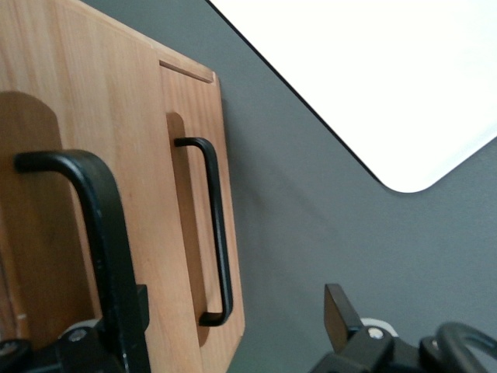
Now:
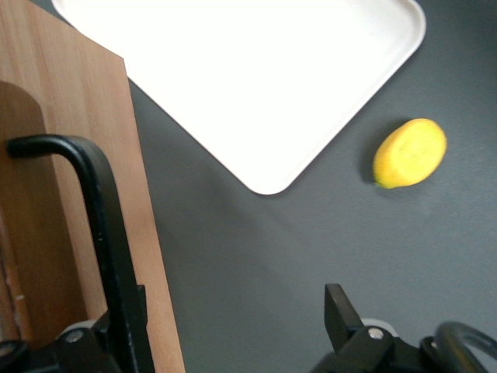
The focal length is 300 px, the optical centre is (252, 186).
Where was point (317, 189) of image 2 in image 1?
[463, 192]
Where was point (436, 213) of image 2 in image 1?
out of view
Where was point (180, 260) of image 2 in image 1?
[290, 252]
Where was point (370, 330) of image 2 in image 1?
on the gripper
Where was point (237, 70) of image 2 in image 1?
[385, 47]
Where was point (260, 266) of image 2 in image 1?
[380, 269]
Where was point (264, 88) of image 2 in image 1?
[416, 71]
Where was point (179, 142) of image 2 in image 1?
[305, 126]
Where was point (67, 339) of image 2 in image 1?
on the gripper
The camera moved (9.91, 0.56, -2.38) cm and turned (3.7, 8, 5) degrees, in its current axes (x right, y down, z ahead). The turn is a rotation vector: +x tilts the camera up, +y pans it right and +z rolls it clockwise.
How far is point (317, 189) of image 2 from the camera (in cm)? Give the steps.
In image 1: (463, 192)
Lens distortion: small
Corrected for the turn = (463, 192) rotated by (-3.7, -8, -5) degrees = (406, 195)
Parallax in x = 406 − 317 = 89 px
Pixels from centre = 406 − 252 = 154 px
Depth = (focal length × move right − pixels from centre × move ahead) / parallax = (300 × 9.91 − 154 × (-2.38)) / 89 = (2973 − (-366.52)) / 89 = 3339.52 / 89 = 37.5 cm
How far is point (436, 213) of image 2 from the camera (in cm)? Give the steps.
In image 1: out of view, so can't triangulate
Estimated depth ≈ 35.2 cm
